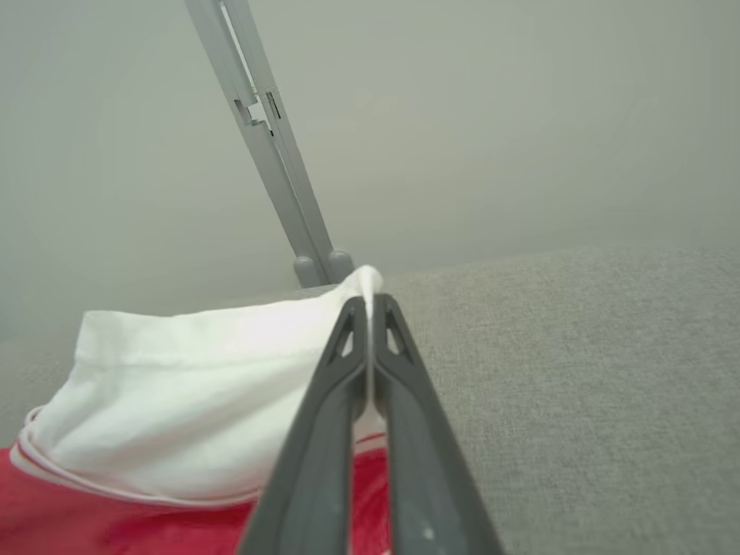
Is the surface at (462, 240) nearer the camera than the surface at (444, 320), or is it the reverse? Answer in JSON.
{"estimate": "surface at (444, 320)"}
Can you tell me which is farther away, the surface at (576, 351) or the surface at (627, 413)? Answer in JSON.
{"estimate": "surface at (576, 351)"}
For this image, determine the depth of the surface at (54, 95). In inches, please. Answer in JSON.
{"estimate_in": 21.6}
